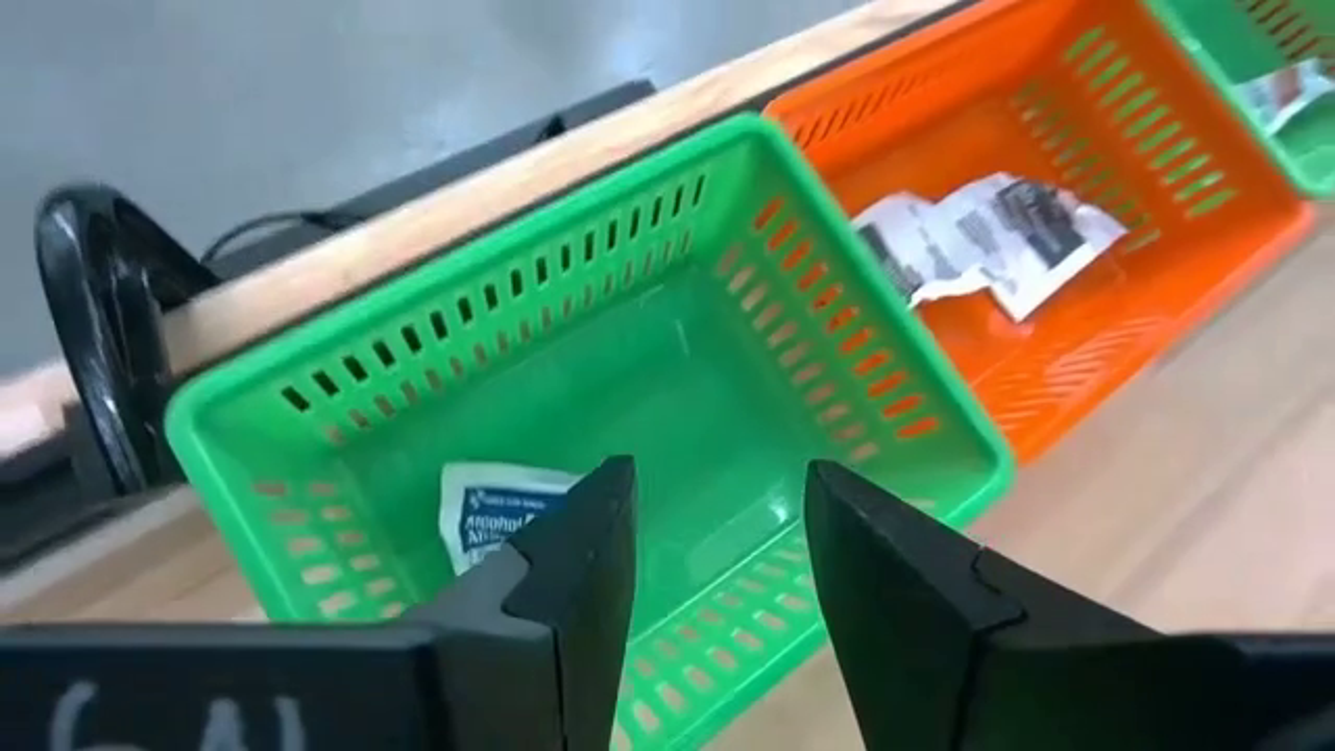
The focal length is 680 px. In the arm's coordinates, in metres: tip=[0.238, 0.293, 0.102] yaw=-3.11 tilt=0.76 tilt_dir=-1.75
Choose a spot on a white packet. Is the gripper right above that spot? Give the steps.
White packet: pixel (497, 497)
Going straight down, the gripper lands at: (647, 567)
Error right in the picture ≈ -0.043 m
Error up in the picture ≈ 0.016 m
Picture right, in the arm's axes = (cos(yaw), sin(yaw)) = (cos(-3.11), sin(-3.11)) = (-1.000, -0.032)
Picture up, in the arm's axes = (-sin(yaw), cos(yaw)) = (0.032, -1.000)
Move = error right × picture right + error up × picture up = -0.043 × (-1.000, -0.032) + 0.016 × (0.032, -1.000) = (0.044, -0.015) m
Target = tip + move = (0.238, 0.293) + (0.044, -0.015) = (0.282, 0.278) m
Length of the move = √(0.044² + (-0.015)²) = 0.046 m
Lined up (within 0.02 m)? 0.046 ≥ 0.02, so no
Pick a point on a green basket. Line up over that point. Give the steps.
Green basket: pixel (670, 324)
Going straight down, the gripper lands at: (647, 567)
Error right in the picture ≈ 0.005 m
Error up in the picture ≈ 0.073 m
Picture right, in the arm's axes = (cos(yaw), sin(yaw)) = (cos(-3.11), sin(-3.11)) = (-1.000, -0.032)
Picture up, in the arm's axes = (-sin(yaw), cos(yaw)) = (0.032, -1.000)
Move = error right × picture right + error up × picture up = 0.005 × (-1.000, -0.032) + 0.073 × (0.032, -1.000) = (-0.003, -0.073) m
Target = tip + move = (0.238, 0.293) + (-0.003, -0.073) = (0.235, 0.220) m
Length of the move = √((-0.003)² + (-0.073)²) = 0.073 m
Lined up already (within 0.02 m)? 0.073 ≥ 0.02, so no
